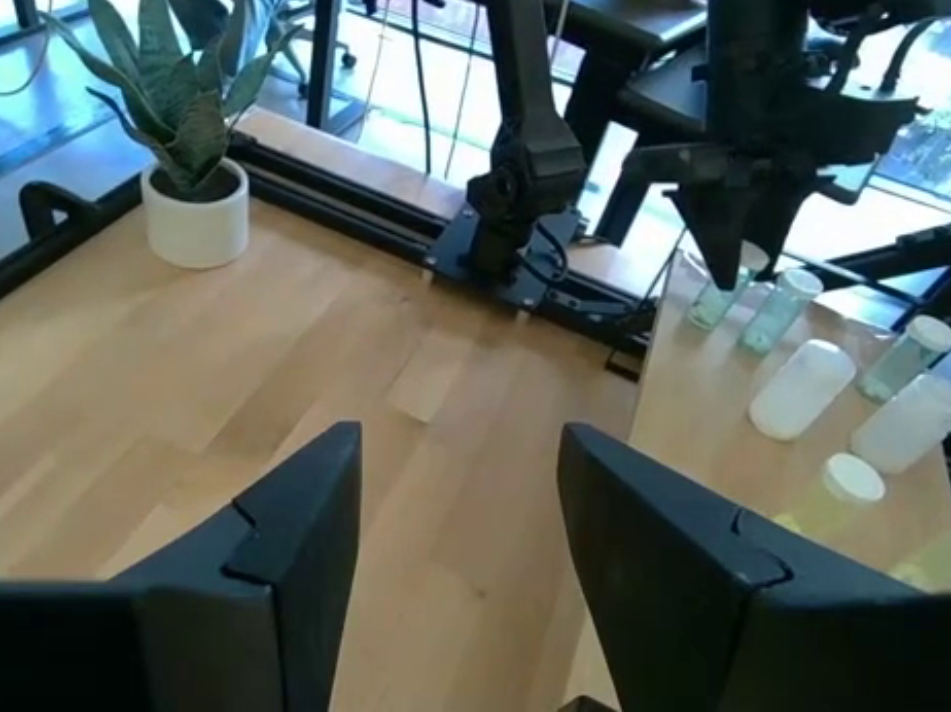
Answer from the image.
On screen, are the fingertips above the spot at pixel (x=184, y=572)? yep
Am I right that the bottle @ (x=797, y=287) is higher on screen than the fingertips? yep
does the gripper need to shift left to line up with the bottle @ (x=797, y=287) nope
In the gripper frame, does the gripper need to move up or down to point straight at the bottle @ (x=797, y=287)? down
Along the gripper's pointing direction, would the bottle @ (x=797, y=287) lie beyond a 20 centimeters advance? yep
